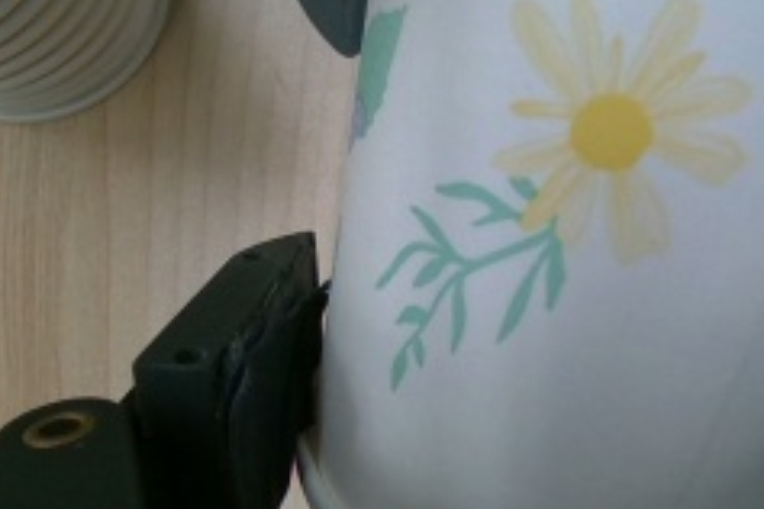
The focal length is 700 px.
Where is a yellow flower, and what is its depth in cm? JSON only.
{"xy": [630, 111], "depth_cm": 5.2}
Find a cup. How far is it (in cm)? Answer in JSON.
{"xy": [643, 43], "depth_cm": 5.1}
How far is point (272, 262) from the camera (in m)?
0.08
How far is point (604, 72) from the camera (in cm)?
5.2
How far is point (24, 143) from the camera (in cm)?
17.3
